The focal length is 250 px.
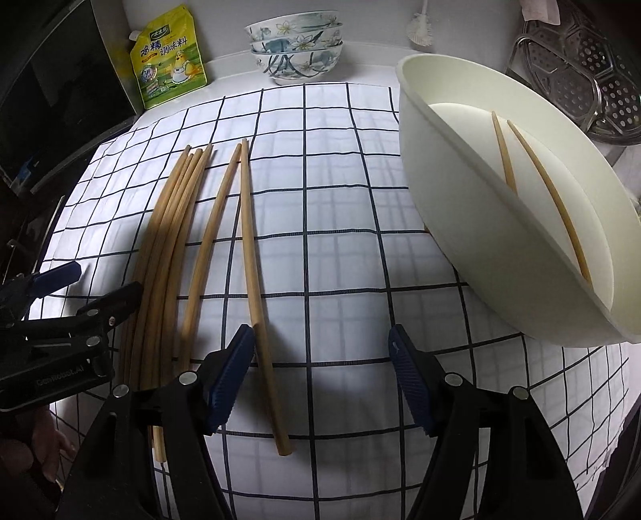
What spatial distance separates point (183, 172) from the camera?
18.0cm

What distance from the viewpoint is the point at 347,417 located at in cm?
10.8

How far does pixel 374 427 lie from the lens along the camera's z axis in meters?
0.105

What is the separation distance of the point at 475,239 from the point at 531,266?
31 millimetres

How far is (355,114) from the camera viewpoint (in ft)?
0.686

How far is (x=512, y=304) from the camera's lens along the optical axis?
9.6 cm

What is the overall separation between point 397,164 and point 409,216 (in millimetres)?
53

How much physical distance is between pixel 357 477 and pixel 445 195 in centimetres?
14.8

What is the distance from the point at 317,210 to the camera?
0.159 m

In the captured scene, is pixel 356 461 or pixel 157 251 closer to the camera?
pixel 356 461

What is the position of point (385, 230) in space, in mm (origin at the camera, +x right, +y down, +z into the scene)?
(40, -27, 152)

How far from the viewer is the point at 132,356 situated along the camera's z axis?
115mm

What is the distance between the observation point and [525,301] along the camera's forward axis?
0.085 m

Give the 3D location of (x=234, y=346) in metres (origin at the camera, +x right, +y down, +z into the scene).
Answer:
(-0.036, 0.031, 0.095)

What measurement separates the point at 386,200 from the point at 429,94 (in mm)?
135

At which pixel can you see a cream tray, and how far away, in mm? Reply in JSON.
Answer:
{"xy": [480, 224], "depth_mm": 87}

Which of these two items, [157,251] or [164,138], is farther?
[164,138]

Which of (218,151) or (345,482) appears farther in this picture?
(218,151)
